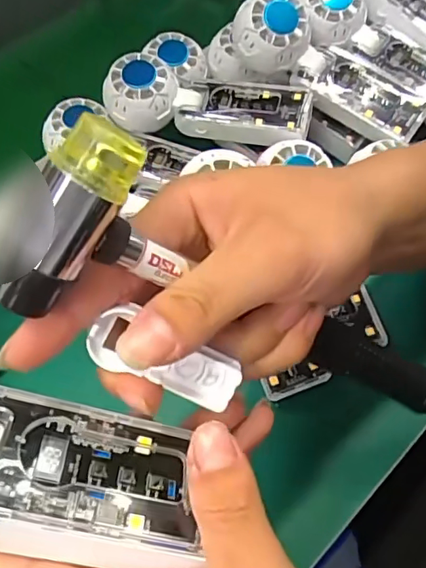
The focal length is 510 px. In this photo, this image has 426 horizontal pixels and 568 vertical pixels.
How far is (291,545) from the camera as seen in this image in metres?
0.320

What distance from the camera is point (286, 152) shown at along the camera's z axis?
0.378m

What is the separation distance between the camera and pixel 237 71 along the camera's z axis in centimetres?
45.0

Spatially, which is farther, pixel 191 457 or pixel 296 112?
pixel 296 112

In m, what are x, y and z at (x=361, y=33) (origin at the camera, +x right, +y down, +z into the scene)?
(0.125, -0.211, 0.426)

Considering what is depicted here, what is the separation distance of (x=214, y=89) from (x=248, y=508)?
33.8cm

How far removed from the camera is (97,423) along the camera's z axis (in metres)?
0.189

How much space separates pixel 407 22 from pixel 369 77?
0.241ft

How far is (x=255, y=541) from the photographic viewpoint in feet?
0.519

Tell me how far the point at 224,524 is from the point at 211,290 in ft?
0.234

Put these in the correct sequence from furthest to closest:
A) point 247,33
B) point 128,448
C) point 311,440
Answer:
point 247,33 → point 311,440 → point 128,448

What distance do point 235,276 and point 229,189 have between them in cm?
3.8

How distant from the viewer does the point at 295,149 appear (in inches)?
14.93

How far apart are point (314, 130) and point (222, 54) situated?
10.7 cm

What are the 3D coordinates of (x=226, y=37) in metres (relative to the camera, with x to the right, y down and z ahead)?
(0.012, -0.221, 0.450)

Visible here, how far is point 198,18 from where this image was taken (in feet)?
2.112

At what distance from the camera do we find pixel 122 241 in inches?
6.34

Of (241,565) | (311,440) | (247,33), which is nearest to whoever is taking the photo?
(241,565)

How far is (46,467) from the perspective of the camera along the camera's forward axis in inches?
6.55

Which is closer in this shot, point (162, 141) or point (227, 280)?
point (227, 280)

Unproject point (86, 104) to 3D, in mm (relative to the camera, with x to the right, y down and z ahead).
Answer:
(-107, -152, 424)

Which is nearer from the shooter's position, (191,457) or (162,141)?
(191,457)

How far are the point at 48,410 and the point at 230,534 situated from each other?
75 millimetres
